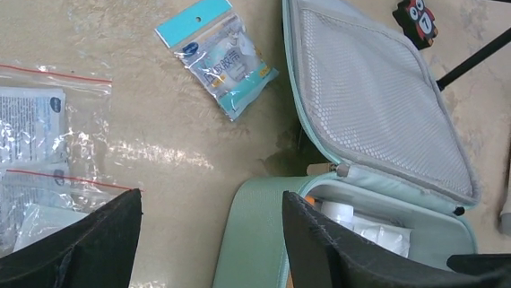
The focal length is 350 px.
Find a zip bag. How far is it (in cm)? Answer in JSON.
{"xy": [19, 159], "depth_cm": 21.6}
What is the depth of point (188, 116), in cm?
29.0
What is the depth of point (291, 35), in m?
0.292
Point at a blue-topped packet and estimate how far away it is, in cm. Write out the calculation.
Pixel: (220, 56)
Opposite edges: (186, 9), (255, 98)
Apparent size = sqrt((255 - 186)**2 + (98 - 9)**2) = 113 px
True size ~ 9.7 cm
Distance from the camera = focal length * true size / apparent size = 350 * 9.7 / 113 = 30.0 cm
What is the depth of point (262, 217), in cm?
25.3
